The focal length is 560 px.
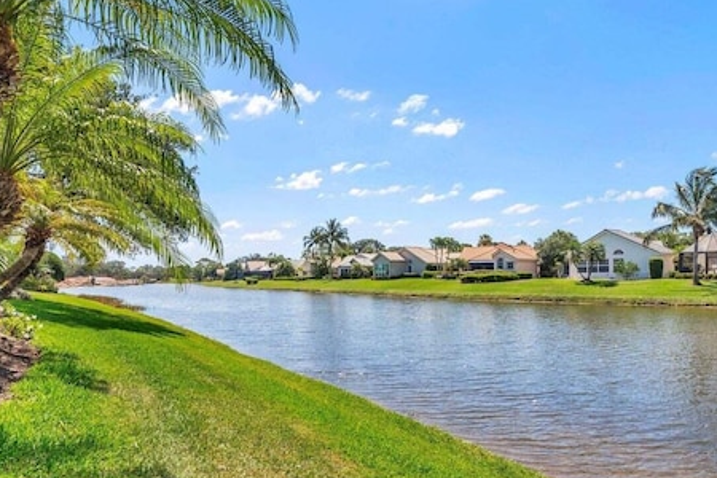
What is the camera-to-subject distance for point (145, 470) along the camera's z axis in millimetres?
5346

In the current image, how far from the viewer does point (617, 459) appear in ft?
30.9

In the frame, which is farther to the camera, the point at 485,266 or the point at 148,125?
the point at 485,266

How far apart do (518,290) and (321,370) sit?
119ft

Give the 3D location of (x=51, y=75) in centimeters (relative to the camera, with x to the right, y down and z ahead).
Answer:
(-443, -234, 858)

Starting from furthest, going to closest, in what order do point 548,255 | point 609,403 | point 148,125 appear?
point 548,255
point 609,403
point 148,125

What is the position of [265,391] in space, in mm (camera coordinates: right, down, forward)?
(-1856, 3071, 11177)

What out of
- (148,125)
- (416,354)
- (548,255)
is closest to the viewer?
(148,125)

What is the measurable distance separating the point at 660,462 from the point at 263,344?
18.8 meters

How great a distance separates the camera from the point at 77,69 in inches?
344

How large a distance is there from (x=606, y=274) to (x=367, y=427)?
56.8 metres

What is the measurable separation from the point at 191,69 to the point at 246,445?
522cm

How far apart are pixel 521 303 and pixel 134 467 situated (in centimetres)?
4300

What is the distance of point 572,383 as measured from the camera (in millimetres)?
15467

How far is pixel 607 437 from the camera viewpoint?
34.8 feet

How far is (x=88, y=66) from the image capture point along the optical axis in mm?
8710

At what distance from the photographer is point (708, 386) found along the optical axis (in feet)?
48.0

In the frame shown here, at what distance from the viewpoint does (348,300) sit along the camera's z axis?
188 ft

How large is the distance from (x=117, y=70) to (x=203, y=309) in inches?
1659

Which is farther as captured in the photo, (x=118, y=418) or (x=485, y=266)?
(x=485, y=266)

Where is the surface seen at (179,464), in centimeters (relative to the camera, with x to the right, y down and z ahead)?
(-185, 234, 576)

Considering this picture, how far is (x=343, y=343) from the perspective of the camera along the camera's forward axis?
82.8ft

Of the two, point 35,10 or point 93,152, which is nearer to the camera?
point 35,10
